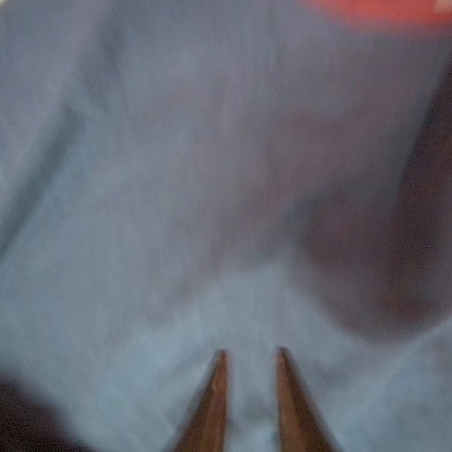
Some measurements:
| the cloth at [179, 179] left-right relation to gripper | Left |
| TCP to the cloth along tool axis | 10.6 cm |
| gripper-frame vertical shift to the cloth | Up by 3.2 cm |
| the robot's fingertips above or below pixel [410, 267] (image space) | Below |
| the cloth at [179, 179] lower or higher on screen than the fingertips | Higher |
